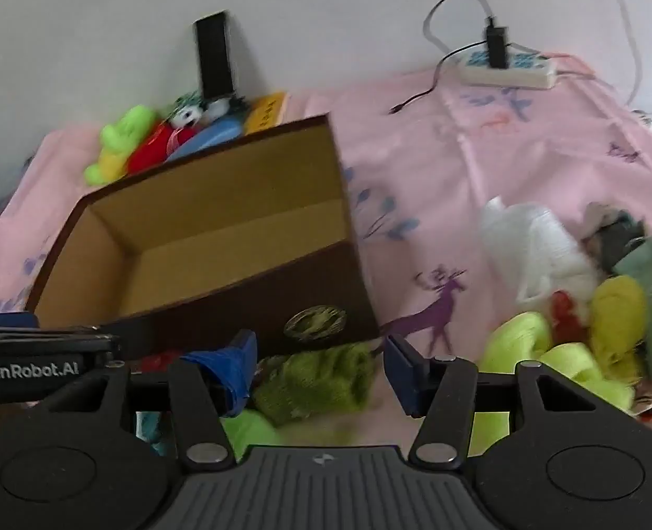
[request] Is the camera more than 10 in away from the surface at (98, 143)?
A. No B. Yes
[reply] B
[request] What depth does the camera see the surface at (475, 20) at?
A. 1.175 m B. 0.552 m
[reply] B
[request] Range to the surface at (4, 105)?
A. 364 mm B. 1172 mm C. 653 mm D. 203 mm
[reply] C
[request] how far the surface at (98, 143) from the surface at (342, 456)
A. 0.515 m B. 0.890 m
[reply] B
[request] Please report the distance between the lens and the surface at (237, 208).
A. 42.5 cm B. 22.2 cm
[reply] A
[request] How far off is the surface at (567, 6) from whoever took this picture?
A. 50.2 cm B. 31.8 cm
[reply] A
